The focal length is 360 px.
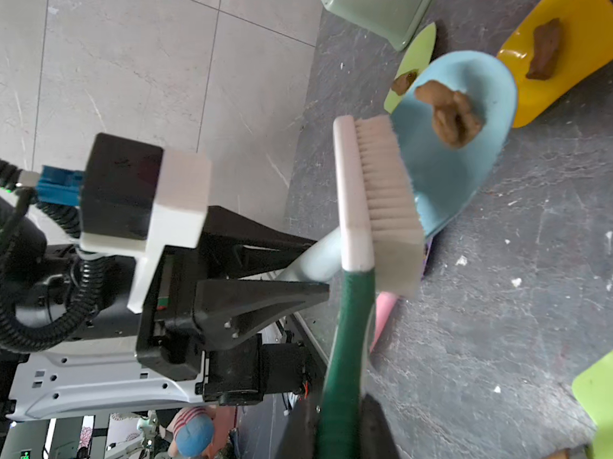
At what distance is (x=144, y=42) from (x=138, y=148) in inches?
23.66

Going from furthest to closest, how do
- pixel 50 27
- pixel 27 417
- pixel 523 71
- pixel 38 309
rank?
pixel 50 27 → pixel 27 417 → pixel 523 71 → pixel 38 309

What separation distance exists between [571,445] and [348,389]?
20.3 cm

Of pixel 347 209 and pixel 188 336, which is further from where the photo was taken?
pixel 188 336

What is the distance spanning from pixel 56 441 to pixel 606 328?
95.9cm

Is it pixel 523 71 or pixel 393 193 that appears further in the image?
pixel 523 71

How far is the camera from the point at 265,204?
0.770m

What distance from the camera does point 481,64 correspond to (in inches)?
6.28

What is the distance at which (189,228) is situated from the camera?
0.527 ft

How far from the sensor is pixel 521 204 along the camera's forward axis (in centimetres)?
24.2

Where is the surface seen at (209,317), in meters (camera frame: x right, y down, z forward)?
(-0.051, 0.044, 0.205)

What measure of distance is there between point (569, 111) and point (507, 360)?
0.161 metres

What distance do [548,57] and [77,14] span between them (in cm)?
69.9

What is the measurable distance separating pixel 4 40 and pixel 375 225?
0.741 m

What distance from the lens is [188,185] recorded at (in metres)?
0.159

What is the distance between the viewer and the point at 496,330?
25.3cm

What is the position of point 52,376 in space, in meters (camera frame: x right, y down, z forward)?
(-0.270, 0.147, 0.432)

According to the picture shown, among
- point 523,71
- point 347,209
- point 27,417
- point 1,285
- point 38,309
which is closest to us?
point 347,209

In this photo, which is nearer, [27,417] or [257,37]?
[27,417]

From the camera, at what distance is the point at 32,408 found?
1.384 ft

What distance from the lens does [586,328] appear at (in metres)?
0.197

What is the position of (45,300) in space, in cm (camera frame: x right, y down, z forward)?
(-14.3, 3.6, 22.0)

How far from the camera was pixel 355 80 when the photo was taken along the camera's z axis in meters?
0.510
